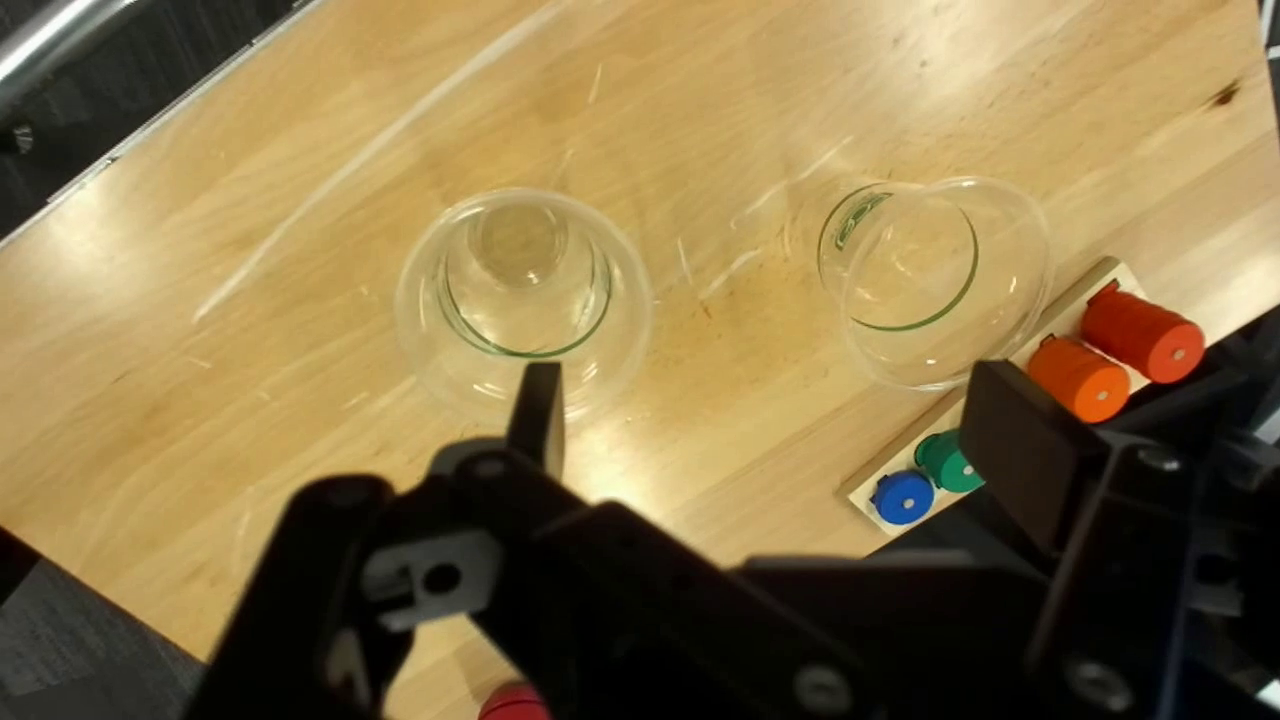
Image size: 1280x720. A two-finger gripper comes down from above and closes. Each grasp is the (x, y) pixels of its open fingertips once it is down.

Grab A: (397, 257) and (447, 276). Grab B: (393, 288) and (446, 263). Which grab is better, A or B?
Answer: A

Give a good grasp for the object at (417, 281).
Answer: [[389, 273], [450, 278]]

